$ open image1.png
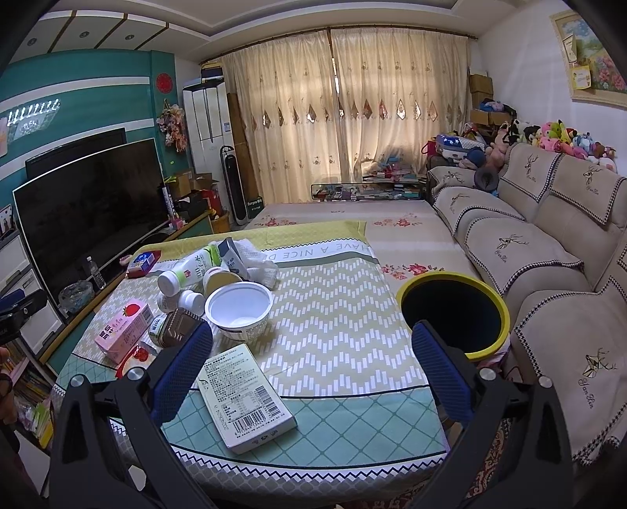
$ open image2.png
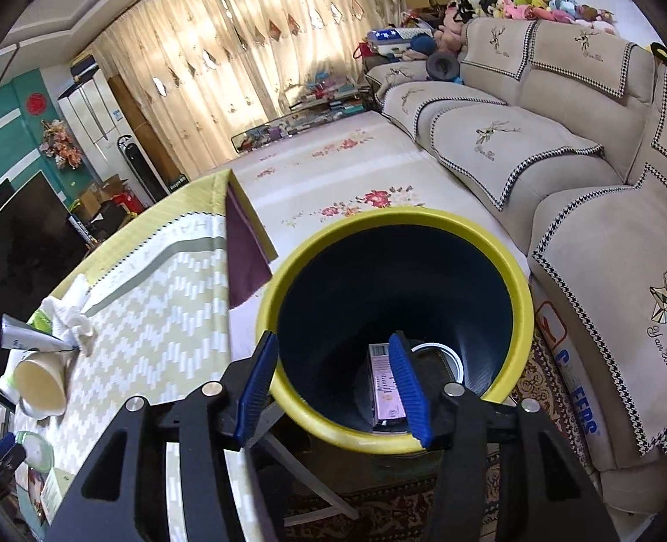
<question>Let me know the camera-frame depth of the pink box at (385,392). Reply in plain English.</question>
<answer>The depth of the pink box at (385,392) is 0.31 m.</answer>
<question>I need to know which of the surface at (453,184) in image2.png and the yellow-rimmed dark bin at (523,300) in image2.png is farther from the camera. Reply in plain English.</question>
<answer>Seen from the camera, of the surface at (453,184) in image2.png and the yellow-rimmed dark bin at (523,300) in image2.png the further one is the surface at (453,184) in image2.png.</answer>
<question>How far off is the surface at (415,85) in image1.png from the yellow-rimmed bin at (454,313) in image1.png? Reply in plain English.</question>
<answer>In the real scene, the yellow-rimmed bin at (454,313) in image1.png and the surface at (415,85) in image1.png are separated by 2.71 m, point to point.</answer>
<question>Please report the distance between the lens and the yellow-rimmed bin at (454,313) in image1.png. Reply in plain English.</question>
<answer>The distance between the lens and the yellow-rimmed bin at (454,313) in image1.png is 0.45 m.</answer>
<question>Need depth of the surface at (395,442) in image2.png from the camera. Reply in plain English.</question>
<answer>The range from the camera to the surface at (395,442) in image2.png is 0.13 m.</answer>
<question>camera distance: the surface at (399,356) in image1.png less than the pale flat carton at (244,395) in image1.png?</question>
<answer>No.</answer>
